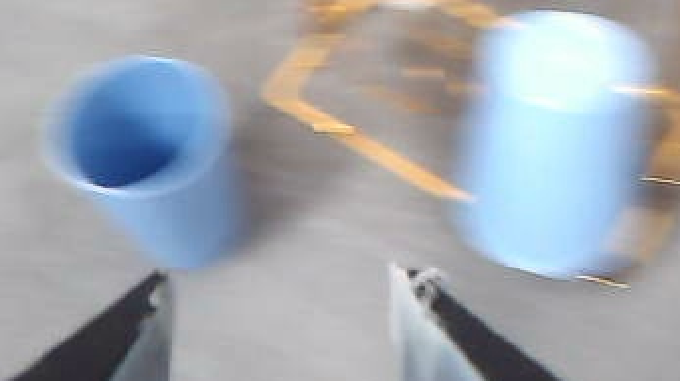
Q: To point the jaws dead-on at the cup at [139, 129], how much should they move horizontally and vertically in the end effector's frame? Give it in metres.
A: Left by 0.085 m / down by 0.105 m
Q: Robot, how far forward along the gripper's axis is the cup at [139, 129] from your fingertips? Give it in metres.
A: 0.331 m
